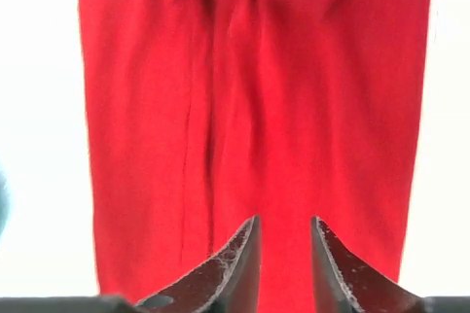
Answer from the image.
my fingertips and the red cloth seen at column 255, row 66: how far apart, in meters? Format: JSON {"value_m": 0.121}
